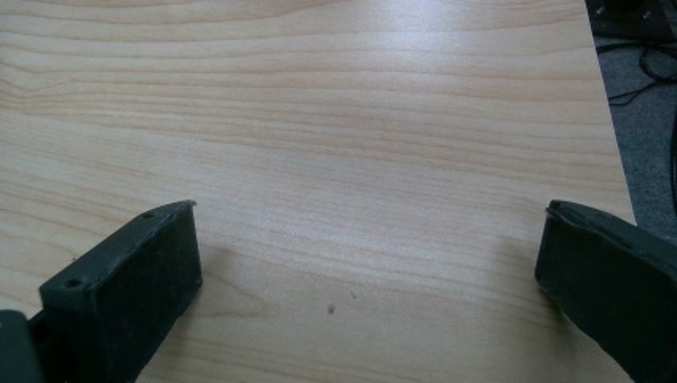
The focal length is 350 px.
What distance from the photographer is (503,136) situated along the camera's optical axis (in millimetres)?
120

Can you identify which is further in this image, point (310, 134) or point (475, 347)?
point (310, 134)

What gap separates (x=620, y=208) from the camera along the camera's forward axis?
0.107 metres

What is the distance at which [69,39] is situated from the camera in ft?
0.481

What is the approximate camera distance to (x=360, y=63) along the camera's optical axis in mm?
137

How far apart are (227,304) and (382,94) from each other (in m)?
0.089

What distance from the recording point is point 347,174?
0.377 feet

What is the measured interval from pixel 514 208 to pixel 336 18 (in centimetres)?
10.6

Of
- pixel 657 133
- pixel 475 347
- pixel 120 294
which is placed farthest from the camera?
pixel 657 133

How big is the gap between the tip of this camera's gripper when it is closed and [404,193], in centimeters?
1.4

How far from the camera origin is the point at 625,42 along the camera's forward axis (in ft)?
3.465

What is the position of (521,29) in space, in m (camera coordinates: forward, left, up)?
(0.144, -0.077, 0.068)

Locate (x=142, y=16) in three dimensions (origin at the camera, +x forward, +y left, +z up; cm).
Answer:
(15.2, 8.6, 7.7)

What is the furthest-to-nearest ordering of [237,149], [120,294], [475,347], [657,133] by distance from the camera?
[657,133] → [237,149] → [475,347] → [120,294]

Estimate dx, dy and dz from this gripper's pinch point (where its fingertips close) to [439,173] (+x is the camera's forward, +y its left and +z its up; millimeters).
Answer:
(2, -25, 12)

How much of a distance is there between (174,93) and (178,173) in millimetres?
36

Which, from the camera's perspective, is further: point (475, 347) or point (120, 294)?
point (475, 347)

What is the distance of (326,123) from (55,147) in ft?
0.317

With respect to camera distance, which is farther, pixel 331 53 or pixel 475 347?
pixel 331 53

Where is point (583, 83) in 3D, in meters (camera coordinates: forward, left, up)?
(0.130, -0.093, 0.041)

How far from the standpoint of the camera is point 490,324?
0.093 m

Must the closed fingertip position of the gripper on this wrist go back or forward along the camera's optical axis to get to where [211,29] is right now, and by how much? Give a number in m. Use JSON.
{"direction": "forward", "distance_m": 0.035}

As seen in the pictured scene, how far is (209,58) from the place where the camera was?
0.459 ft

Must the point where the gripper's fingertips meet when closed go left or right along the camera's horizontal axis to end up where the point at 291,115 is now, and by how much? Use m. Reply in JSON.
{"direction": "left", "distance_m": 0.026}

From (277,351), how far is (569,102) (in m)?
0.130

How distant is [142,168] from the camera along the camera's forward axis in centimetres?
11.8

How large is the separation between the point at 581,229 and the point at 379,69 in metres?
0.092
